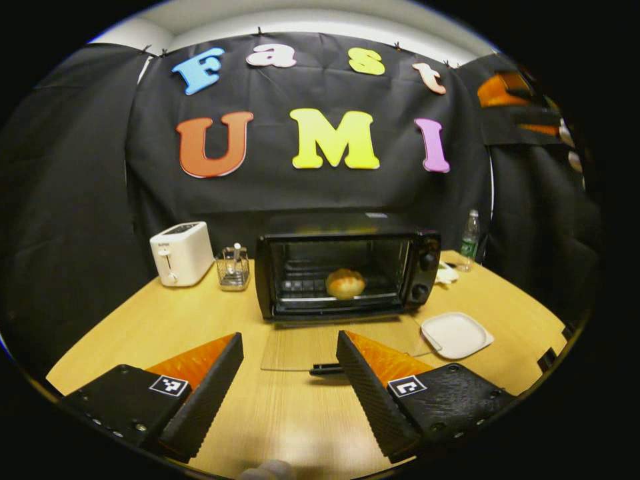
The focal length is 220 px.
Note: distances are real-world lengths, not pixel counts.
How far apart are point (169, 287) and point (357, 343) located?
553 millimetres

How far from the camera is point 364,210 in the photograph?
762 mm

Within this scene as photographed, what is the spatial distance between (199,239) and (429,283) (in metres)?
0.57

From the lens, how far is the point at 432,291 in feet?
1.53

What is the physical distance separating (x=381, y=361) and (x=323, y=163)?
72.7 centimetres

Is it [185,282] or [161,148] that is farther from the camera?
[161,148]

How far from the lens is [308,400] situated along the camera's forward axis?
20.2cm

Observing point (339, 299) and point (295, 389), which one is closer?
point (295, 389)

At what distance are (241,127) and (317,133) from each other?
28.2cm

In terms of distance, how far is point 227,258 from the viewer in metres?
0.51

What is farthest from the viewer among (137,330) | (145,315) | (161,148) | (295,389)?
(161,148)

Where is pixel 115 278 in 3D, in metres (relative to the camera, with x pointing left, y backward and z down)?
(0.763, -0.510, 0.163)

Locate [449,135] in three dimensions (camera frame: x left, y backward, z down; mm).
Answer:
(-617, -739, -542)

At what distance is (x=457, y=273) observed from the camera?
529mm

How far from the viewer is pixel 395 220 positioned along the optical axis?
0.45m

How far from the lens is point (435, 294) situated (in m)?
0.45

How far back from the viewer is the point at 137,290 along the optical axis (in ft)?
2.02
